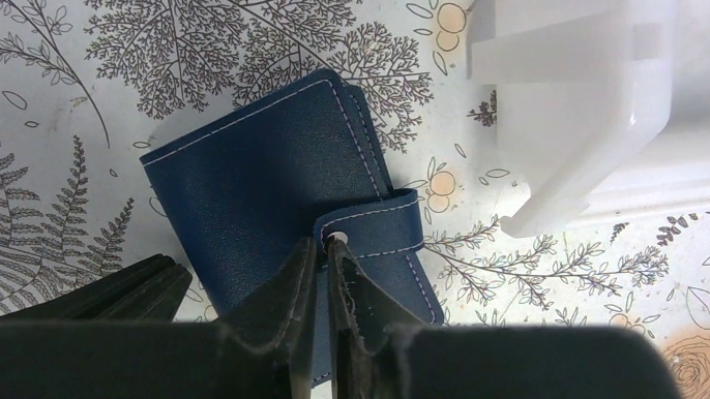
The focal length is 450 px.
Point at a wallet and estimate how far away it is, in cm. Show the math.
Location: (272, 179)
Edge pixels: (203, 282), (395, 189)
Apparent span = √((395 − 203)² + (282 − 189)²) = 213 px
Actual span ≈ 7.6 cm
Distance = focal length × actual span / apparent span = 450 × 7.6 / 213 = 16.1 cm
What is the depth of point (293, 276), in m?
0.108
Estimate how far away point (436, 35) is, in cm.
15.8
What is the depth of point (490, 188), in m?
0.173
